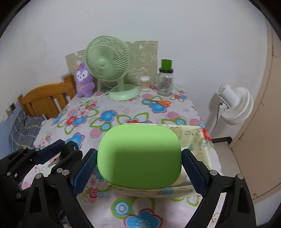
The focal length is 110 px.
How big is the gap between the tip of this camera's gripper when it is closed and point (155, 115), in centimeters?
31.3

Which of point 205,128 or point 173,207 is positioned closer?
point 173,207

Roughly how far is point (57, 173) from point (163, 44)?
0.662m

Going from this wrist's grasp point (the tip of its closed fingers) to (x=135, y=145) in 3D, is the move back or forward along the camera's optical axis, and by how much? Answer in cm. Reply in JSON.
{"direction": "back", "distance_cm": 1.9}

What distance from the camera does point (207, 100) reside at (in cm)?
70.9

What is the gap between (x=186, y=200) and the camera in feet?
0.627

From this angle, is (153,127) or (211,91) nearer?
(153,127)

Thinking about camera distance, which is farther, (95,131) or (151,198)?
(95,131)

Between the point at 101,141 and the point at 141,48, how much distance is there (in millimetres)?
583

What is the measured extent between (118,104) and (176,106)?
0.273 meters

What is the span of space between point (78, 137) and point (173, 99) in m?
0.463

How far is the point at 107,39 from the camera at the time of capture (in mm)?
311

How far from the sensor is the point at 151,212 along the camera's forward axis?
17.9 cm

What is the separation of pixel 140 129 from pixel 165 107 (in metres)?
0.374

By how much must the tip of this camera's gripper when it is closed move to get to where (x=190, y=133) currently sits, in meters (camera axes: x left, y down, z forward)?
(-0.126, -0.004, 0.121)

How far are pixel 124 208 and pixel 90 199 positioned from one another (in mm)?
88

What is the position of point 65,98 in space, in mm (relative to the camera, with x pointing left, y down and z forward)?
(590, -168, 696)

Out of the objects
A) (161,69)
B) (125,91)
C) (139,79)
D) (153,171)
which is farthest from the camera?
(139,79)

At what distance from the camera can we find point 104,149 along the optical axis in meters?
0.108

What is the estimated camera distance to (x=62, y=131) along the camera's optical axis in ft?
1.269

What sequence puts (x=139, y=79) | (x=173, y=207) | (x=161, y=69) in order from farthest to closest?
(x=139, y=79)
(x=161, y=69)
(x=173, y=207)

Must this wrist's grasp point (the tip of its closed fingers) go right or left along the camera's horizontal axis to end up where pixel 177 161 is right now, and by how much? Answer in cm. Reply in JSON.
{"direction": "right", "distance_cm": 3.8}

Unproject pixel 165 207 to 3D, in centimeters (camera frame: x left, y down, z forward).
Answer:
(-6.1, 20.3, 18.6)

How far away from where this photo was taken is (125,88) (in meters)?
0.578

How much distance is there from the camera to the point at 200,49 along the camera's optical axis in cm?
47.3

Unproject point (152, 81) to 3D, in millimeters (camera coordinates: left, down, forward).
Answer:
(-83, -241, 644)

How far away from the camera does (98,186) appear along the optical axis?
230 millimetres
